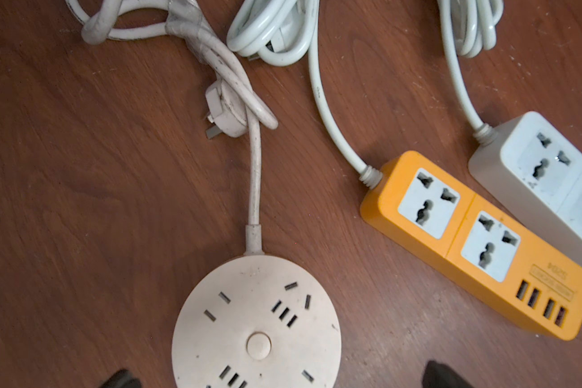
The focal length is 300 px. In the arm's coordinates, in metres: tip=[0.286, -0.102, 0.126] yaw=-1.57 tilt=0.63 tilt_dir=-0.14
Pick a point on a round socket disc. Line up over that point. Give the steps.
Round socket disc: at (257, 347)
Spot straight below the gripper: (272, 316)
Error right in the picture ~ -0.009 m
Error up in the picture ~ -0.017 m
Picture right, in the arm's axes = (cos(yaw), sin(yaw)) = (cos(-1.57), sin(-1.57)) = (0.001, -1.000)
Picture up, in the arm's axes = (-sin(yaw), cos(yaw)) = (1.000, 0.001)
Move = error right * picture right + error up * picture up = -0.009 * (0.001, -1.000) + (-0.017) * (1.000, 0.001) = (-0.017, 0.009) m
New position = tip + move = (0.286, -0.102) + (-0.017, 0.009) = (0.269, -0.093) m
Distance to move = sqrt((-0.017)**2 + 0.009**2) = 0.019 m
Lined up already (within 0.02 m)? 0.019 < 0.02, so yes
